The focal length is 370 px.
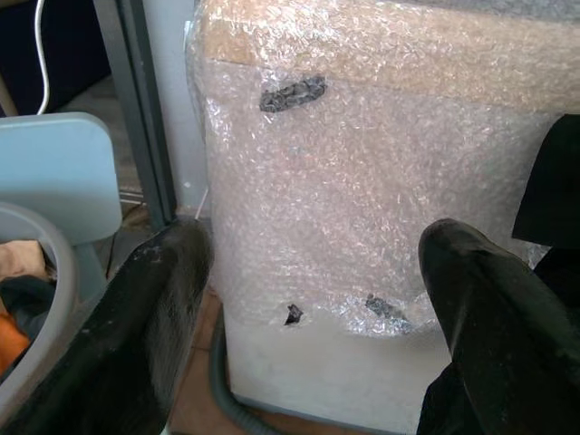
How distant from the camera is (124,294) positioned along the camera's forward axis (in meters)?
0.064

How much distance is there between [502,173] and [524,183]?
20mm

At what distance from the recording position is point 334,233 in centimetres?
33.0

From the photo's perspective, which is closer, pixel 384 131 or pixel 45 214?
pixel 384 131

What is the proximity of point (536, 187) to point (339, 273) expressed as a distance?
6.89 inches

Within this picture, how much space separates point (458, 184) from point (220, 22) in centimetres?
21.6

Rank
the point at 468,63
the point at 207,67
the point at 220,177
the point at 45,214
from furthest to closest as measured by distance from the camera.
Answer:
1. the point at 45,214
2. the point at 220,177
3. the point at 207,67
4. the point at 468,63

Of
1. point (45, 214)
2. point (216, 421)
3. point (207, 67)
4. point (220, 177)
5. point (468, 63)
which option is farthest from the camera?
point (216, 421)

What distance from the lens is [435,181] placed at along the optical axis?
0.947ft

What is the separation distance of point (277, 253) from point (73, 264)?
0.640 ft

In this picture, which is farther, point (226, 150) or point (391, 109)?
point (226, 150)

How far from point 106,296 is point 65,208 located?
502mm

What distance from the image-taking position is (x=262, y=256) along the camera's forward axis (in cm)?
36.3

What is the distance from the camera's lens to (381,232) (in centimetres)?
32.0

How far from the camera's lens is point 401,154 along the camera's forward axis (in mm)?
283

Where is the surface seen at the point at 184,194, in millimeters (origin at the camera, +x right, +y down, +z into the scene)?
(-313, -63, 1060)

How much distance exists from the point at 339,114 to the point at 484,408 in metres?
0.234

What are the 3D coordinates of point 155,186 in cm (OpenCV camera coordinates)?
(-37.4, -8.2, 99.7)

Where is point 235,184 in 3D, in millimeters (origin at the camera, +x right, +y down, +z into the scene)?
(-52, -29, 332)

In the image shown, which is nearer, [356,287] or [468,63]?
[468,63]

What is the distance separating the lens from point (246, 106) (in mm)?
287

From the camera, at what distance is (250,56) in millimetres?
268

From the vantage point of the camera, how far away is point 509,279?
0.068m
